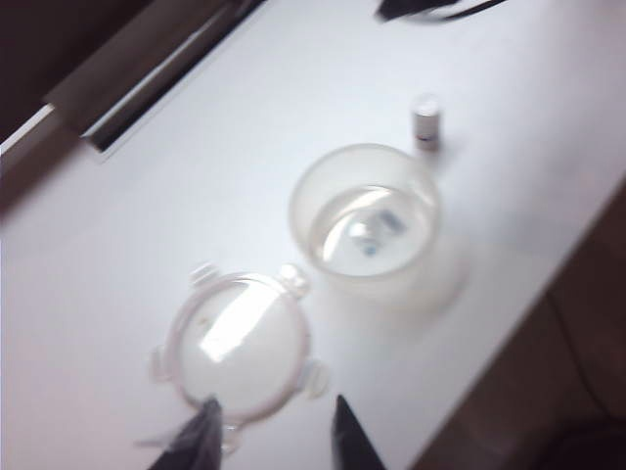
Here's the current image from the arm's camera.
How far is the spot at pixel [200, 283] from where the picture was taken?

Roughly 531 millimetres from the viewpoint.

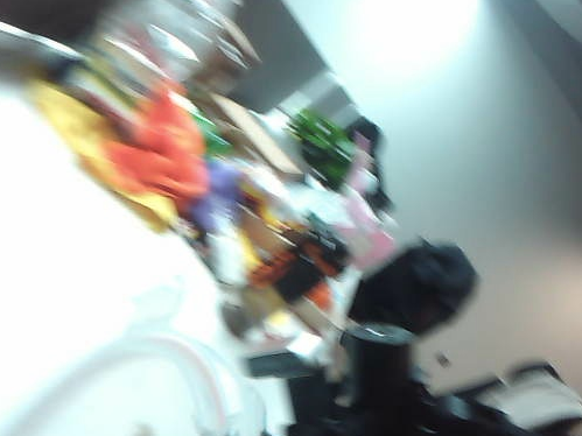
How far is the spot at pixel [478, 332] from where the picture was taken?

Roughly 4008 millimetres from the viewpoint.

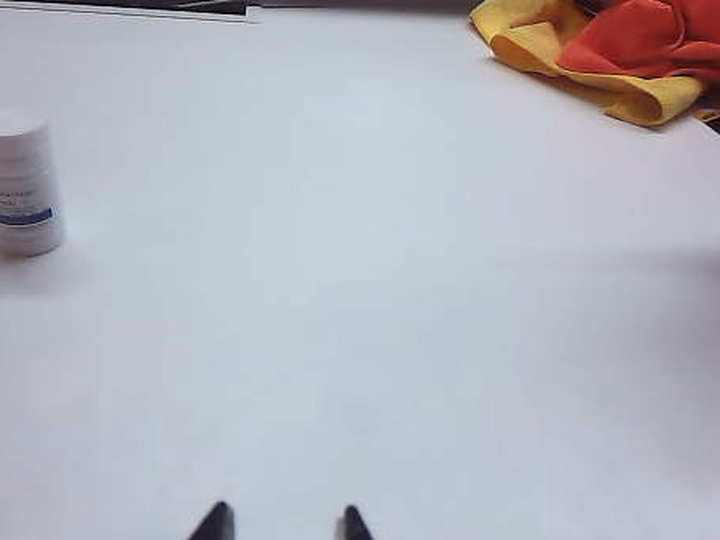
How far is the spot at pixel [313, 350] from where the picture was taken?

Roughly 312 millimetres from the viewpoint.

